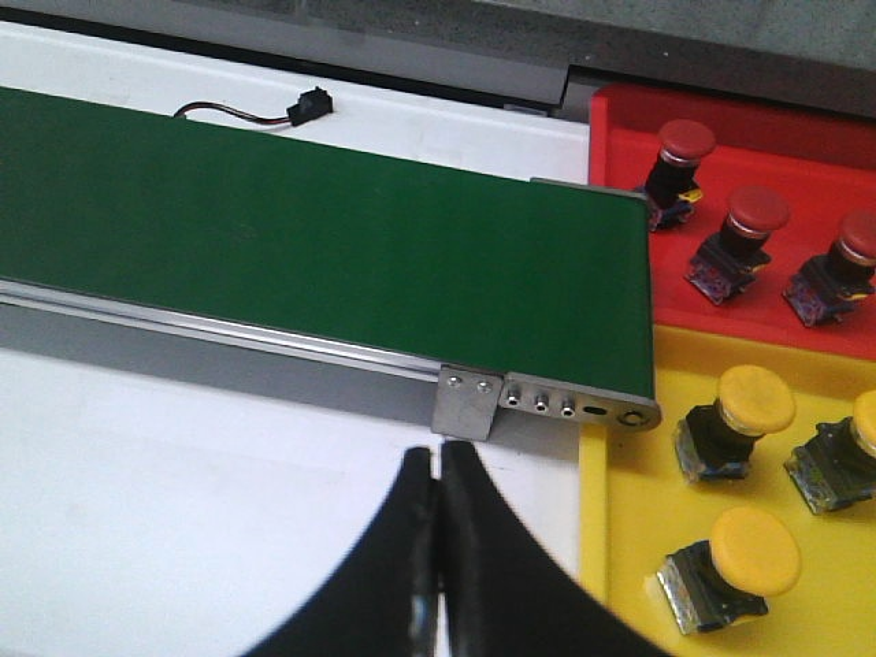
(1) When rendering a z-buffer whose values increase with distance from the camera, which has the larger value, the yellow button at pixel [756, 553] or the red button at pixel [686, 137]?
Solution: The red button
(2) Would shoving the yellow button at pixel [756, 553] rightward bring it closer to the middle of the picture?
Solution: No
